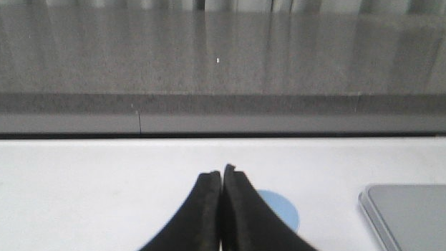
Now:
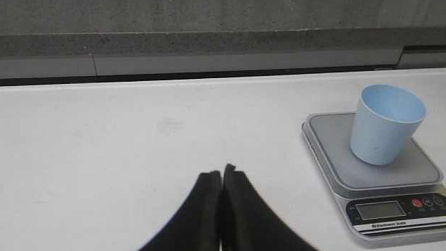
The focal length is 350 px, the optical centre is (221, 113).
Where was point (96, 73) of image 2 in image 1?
[140, 130]
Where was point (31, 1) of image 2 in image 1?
[86, 62]
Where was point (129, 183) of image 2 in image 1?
out of view
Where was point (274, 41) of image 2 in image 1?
[324, 104]
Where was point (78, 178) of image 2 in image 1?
[113, 242]
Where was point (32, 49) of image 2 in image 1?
[82, 106]
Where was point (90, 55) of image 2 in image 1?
[136, 113]
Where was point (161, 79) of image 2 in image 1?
[204, 139]
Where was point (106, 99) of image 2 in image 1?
[148, 158]
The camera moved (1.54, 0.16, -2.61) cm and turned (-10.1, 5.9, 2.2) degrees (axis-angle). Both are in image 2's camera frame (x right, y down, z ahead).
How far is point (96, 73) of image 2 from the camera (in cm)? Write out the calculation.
Match in image 1: (140, 130)
Lens distortion: small
Corrected for the turn = (140, 130) rotated by (10.1, -5.9, -2.2) degrees = (100, 72)
Shift in x = 100 − 96 = 4 px, too small to triangulate
Depth by eye ≈ 62.9 cm
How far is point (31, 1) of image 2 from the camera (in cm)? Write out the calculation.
Match in image 1: (86, 62)
Lens distortion: small
Corrected for the turn = (86, 62) rotated by (10.1, -5.9, -2.2) degrees = (32, -1)
Shift in y = -1 − 1 = -2 px, too small to triangulate
Depth by eye ≈ 65.4 cm
